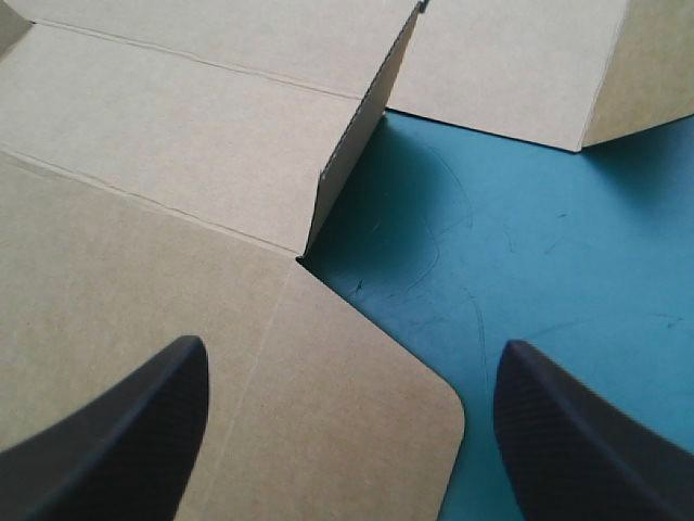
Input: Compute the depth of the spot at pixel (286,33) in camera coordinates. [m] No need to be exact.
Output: I'd estimate 0.33 metres.
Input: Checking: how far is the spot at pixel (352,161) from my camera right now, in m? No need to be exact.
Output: That's 0.27 metres.
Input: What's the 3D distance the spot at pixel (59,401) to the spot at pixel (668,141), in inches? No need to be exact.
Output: It comes to 13 inches.
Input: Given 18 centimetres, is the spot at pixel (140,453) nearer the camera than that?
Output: yes
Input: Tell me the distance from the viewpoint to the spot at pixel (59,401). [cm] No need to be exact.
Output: The camera is 28 centimetres from the spot at pixel (59,401).
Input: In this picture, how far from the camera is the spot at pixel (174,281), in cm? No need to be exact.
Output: It's about 29 centimetres away.
